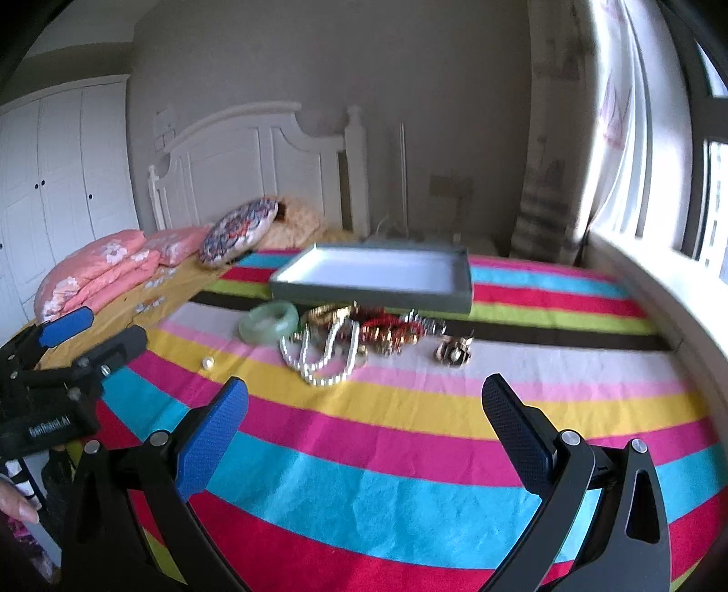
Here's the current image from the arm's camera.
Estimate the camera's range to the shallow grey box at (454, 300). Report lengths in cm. about 33.6 centimeters
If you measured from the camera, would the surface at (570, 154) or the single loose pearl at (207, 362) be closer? the single loose pearl at (207, 362)
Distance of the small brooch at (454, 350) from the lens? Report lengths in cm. about 26.1 centimeters
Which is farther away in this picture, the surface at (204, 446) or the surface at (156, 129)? the surface at (156, 129)
